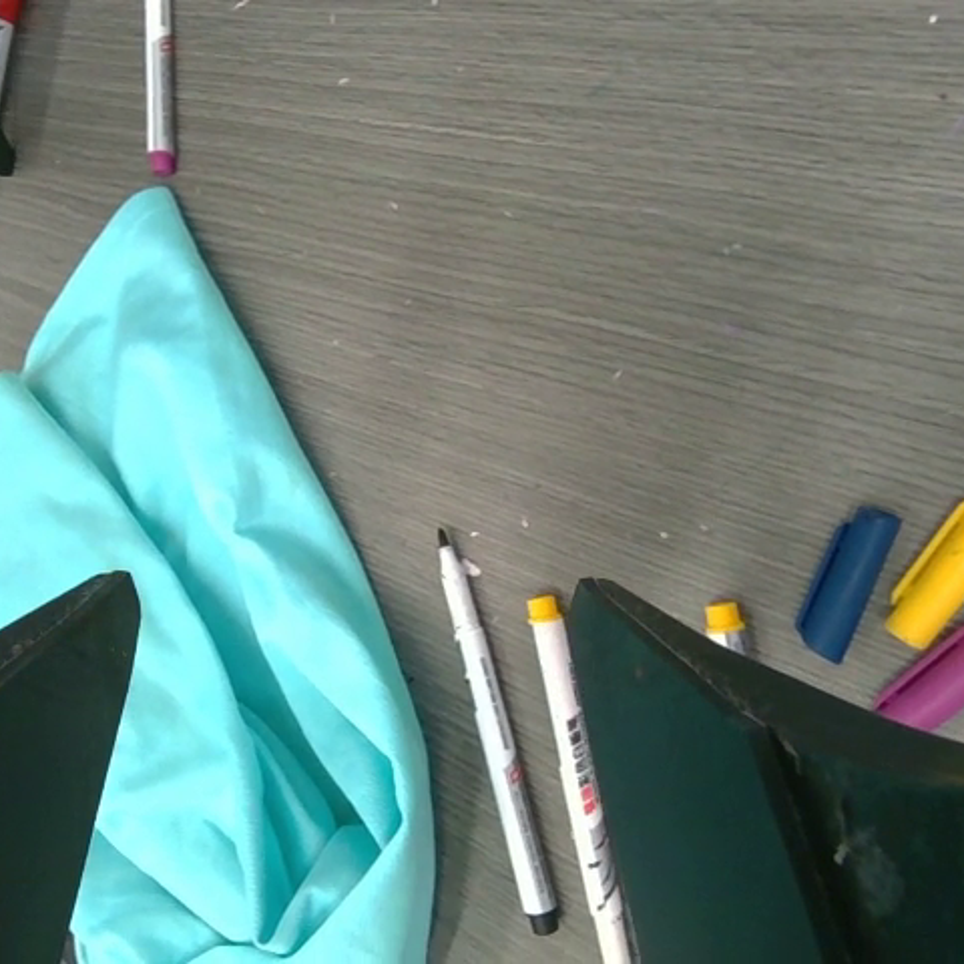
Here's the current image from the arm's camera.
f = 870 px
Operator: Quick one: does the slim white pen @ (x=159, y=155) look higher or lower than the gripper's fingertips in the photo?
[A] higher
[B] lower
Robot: [A]
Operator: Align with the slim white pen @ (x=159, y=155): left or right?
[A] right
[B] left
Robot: [B]
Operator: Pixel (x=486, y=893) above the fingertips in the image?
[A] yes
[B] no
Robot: [B]
